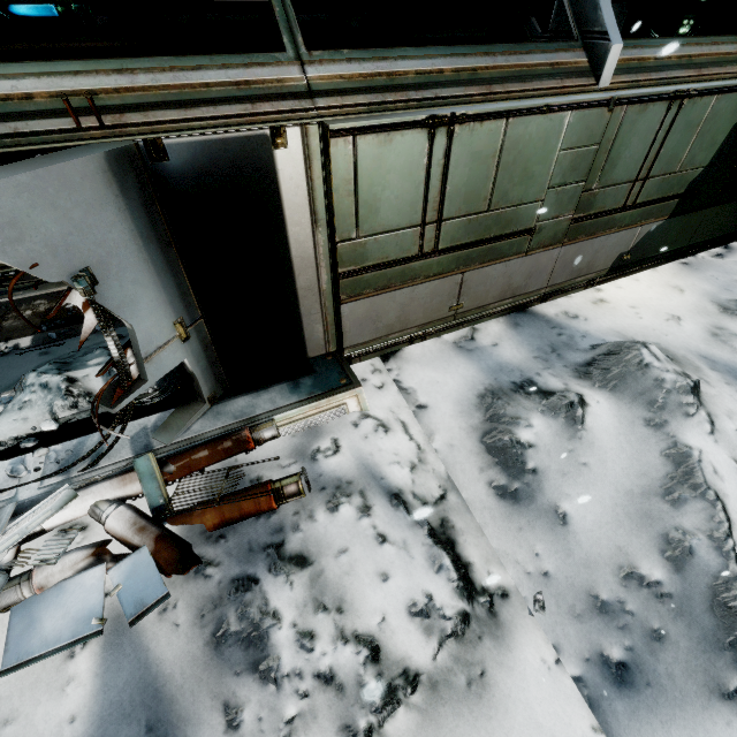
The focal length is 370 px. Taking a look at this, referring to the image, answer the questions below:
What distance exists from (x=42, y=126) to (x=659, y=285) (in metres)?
8.80

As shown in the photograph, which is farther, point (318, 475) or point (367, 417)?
point (367, 417)

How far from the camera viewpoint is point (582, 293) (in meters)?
6.58

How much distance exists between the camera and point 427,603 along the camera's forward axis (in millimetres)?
2936

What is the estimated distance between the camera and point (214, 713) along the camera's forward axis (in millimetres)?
2650

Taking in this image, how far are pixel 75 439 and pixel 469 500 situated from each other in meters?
4.46

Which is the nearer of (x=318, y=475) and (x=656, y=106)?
(x=318, y=475)

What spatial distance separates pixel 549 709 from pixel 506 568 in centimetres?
108

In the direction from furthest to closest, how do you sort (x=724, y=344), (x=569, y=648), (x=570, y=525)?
(x=724, y=344) → (x=570, y=525) → (x=569, y=648)

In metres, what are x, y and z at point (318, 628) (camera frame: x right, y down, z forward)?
(-0.37, 1.93, 2.73)

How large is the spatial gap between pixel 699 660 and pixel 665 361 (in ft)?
10.4

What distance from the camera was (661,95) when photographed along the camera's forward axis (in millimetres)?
4582

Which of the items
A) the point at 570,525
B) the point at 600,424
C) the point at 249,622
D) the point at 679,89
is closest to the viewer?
the point at 249,622

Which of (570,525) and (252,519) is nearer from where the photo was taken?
(252,519)

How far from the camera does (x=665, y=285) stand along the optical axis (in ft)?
22.3

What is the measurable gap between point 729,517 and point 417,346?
12.7 feet

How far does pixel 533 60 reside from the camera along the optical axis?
13.8 feet

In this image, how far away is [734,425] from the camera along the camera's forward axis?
4.31m

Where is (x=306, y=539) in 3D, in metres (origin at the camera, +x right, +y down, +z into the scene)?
(-0.56, 1.56, 3.35)

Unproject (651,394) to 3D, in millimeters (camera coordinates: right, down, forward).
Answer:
(3407, 312, 4441)

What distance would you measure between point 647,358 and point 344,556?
4333 mm

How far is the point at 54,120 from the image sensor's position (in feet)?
9.07

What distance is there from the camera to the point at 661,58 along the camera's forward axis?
4.86 meters
